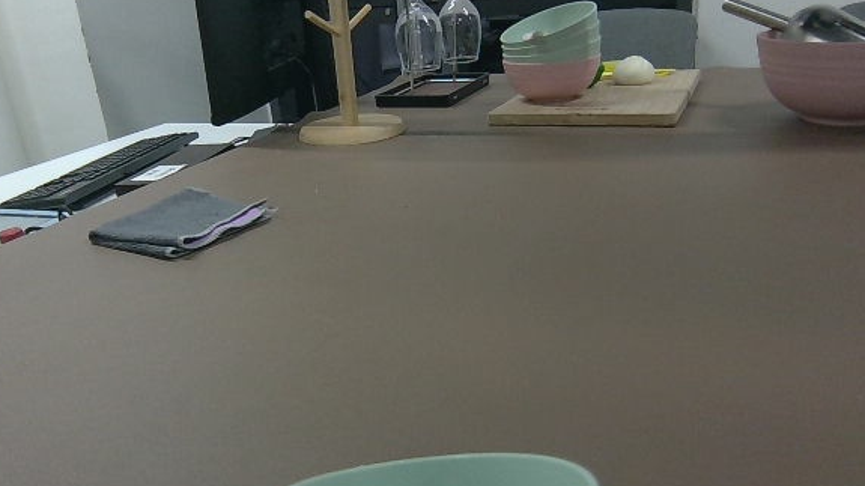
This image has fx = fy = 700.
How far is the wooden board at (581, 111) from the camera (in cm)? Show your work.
True span ≈ 25.3 cm
Edges: (496, 124), (689, 96)
Span in the image = √((689 − 496)² + (124 − 96)²) = 195 px
Distance from the camera = focal length × true span ÷ span in the image = 700 × 25.3 ÷ 195 = 90.8 cm
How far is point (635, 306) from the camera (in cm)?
43.4
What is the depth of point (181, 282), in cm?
54.0
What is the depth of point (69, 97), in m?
2.314
